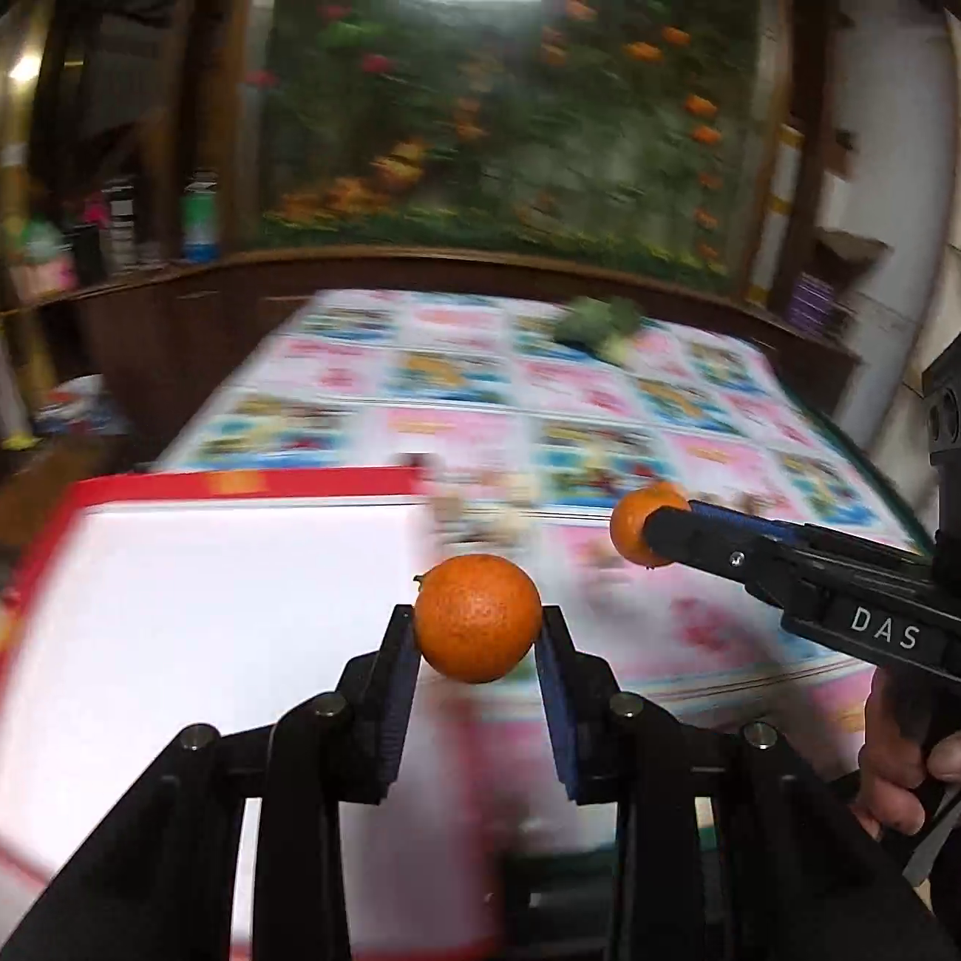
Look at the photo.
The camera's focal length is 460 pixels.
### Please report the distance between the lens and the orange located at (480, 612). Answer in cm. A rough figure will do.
10 cm.

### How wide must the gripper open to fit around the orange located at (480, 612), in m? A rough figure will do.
0.03 m.

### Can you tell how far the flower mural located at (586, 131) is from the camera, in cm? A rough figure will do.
106 cm.

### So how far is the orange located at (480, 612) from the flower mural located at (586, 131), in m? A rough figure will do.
1.56 m.

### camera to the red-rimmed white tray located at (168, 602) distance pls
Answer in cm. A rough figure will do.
21 cm.

